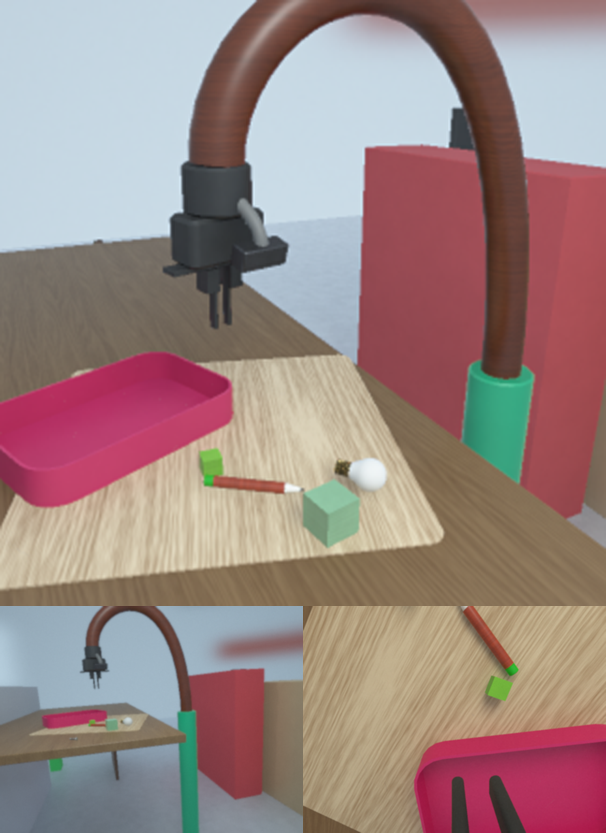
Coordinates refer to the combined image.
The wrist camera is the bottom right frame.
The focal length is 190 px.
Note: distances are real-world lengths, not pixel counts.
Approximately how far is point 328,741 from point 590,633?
1.129 ft

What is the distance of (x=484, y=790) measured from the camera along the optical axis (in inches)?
10.43

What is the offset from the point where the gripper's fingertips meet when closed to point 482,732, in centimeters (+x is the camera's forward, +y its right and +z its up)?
(15.5, 2.6, 1.5)

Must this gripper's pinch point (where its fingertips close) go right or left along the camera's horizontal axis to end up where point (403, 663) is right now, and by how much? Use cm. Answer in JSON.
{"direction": "left", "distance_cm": 7.0}

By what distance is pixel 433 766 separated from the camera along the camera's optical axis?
25.4 cm

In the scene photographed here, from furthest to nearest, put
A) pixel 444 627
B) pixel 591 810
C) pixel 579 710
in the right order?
1. pixel 591 810
2. pixel 579 710
3. pixel 444 627

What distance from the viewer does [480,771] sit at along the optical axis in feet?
0.842

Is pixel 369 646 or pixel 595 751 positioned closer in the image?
pixel 369 646

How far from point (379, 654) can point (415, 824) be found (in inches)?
9.65

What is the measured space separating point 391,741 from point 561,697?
22.2 cm

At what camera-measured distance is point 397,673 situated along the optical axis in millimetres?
224

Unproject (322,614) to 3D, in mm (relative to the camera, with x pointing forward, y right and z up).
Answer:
(206, -144, 115)

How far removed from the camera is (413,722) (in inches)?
9.47

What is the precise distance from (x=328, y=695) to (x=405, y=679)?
98 mm

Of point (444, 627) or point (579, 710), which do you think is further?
point (579, 710)

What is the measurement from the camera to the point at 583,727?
0.234 metres

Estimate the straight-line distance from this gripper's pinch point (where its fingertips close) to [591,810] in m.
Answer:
0.284

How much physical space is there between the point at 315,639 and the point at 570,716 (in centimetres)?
31.8

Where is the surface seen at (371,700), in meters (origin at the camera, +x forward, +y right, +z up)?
(0.233, -0.102, 0.023)

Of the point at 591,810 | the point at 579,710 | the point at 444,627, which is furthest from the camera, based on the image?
the point at 591,810

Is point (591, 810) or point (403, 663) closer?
point (403, 663)

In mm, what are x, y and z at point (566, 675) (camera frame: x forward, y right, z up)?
(225, 133, 52)

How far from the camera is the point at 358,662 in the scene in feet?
0.723

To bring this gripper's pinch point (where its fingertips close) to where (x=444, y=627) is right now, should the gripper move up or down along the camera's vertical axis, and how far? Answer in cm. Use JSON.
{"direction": "up", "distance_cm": 13.4}

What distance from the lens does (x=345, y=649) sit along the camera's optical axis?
216 millimetres

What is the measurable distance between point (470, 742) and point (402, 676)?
11.5 cm

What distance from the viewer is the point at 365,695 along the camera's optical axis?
231 millimetres
